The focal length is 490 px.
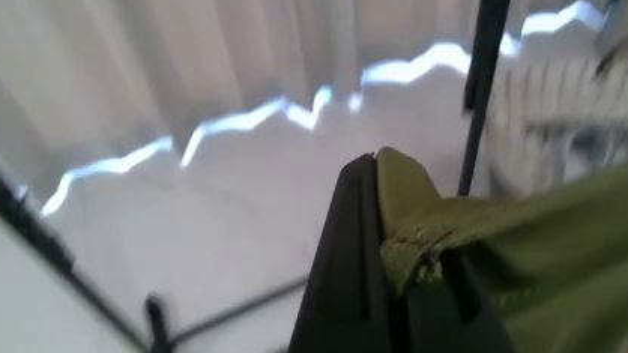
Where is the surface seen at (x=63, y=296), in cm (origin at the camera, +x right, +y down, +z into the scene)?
(-62.2, 30.2, 123.6)

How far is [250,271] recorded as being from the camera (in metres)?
1.24

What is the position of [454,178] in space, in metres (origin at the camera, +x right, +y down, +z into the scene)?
(0.402, 0.005, 1.366)

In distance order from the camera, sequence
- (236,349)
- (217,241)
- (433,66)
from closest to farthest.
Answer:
(236,349) < (217,241) < (433,66)

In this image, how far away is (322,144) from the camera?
59.20 inches

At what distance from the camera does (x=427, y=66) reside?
169.0 centimetres

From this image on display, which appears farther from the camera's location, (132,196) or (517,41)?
(517,41)

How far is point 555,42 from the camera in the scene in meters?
1.73

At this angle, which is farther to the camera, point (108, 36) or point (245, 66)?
point (245, 66)

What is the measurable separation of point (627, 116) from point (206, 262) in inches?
41.12

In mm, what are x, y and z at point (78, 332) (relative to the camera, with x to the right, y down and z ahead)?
(-557, 373, 1173)

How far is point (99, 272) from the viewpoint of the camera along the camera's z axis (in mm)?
1275

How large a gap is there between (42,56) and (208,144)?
0.50 metres

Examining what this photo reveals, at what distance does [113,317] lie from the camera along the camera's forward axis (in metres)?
0.84

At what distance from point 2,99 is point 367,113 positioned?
39.60 inches

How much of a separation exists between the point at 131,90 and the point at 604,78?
3.805ft

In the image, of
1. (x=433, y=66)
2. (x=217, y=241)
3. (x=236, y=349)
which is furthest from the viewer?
(x=433, y=66)

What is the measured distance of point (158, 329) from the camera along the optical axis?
3.689 ft

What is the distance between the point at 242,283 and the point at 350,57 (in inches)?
29.72

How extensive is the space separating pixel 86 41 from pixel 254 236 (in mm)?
643

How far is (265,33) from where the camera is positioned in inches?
55.89

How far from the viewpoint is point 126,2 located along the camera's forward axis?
1.19 metres

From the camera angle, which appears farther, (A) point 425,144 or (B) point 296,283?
(A) point 425,144
